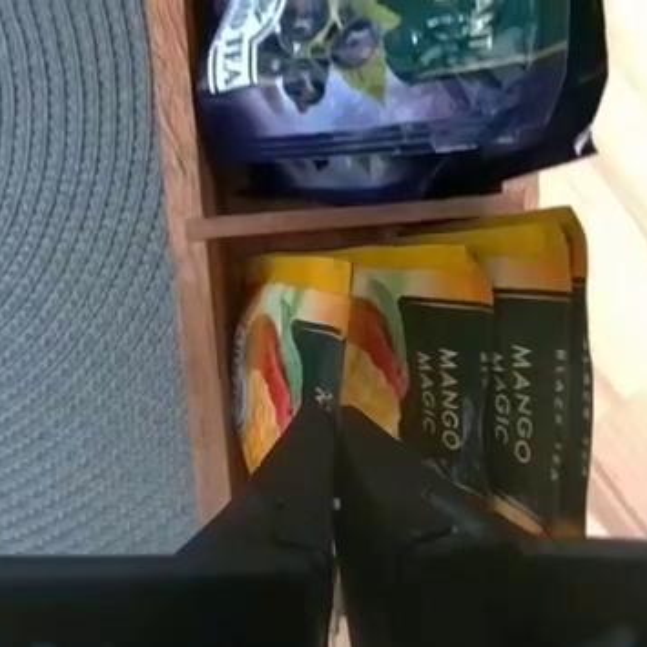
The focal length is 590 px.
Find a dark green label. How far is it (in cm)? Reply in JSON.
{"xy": [447, 325], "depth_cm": 11.5}
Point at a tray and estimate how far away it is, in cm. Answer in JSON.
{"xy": [225, 226], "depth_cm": 12.4}
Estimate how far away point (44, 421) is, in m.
0.187
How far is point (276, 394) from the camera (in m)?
0.123
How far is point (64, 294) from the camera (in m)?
0.181
